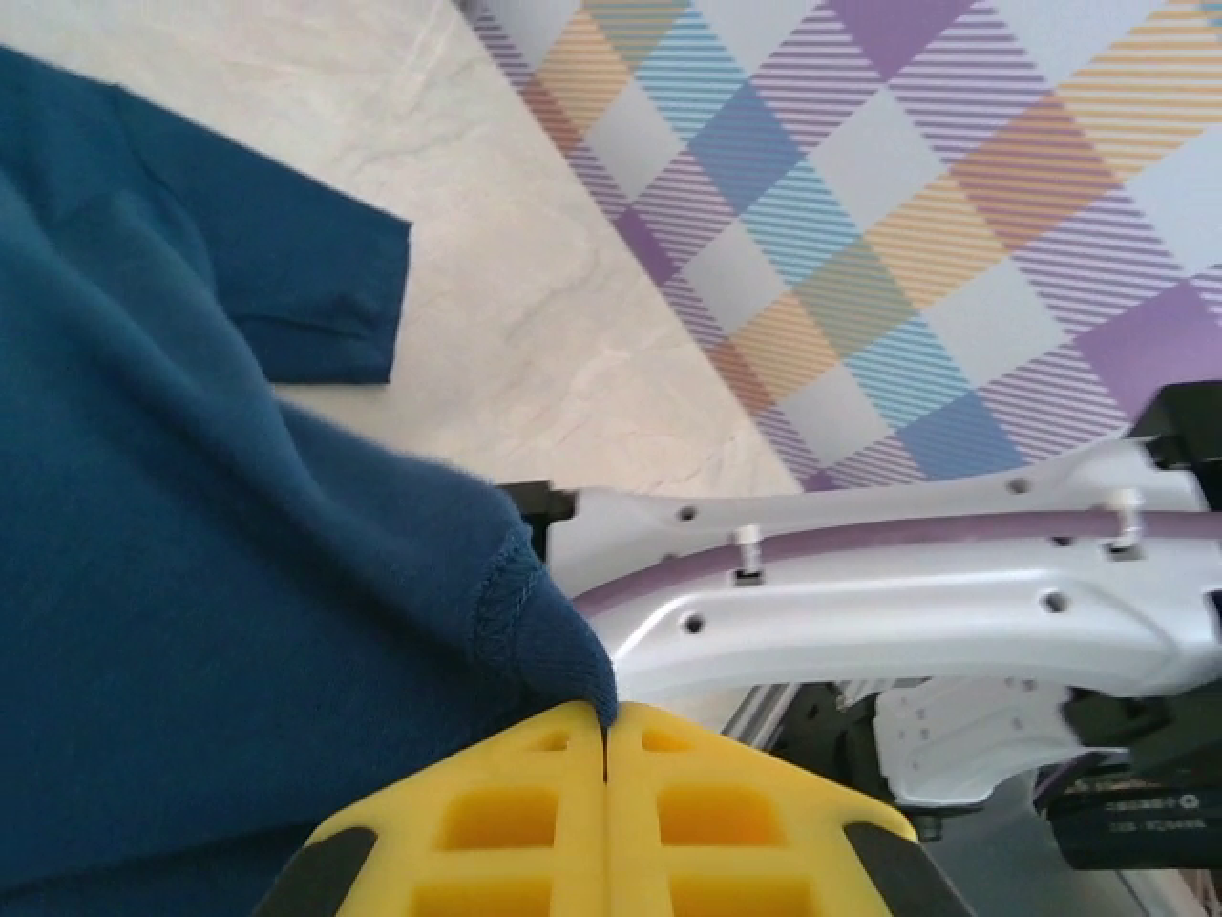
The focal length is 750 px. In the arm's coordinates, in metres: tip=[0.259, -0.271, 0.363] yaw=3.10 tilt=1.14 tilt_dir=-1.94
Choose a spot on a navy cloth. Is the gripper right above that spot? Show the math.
Navy cloth: pixel (264, 612)
Going straight down, the gripper lands at: (158, 889)
Error right in the picture ≈ -0.027 m (measured parallel to the ground, though from here the point appears right of the landing spot)
Error up in the picture ≈ 0.042 m
Picture right, in the arm's axes = (cos(yaw), sin(yaw)) = (cos(3.10), sin(3.10)) = (-0.999, 0.042)
Picture up, in the arm's axes = (-sin(yaw), cos(yaw)) = (-0.042, -0.999)
Move = error right × picture right + error up × picture up = -0.027 × (-0.999, 0.042) + 0.042 × (-0.042, -0.999) = (0.025, -0.043) m
New position = tip + move = (0.259, -0.271) + (0.025, -0.043) = (0.284, -0.314) m
Distance to move = √(0.025² + (-0.043)²) = 0.050 m
Lined up (within 0.02 m)? 0.050 ≥ 0.02, so no
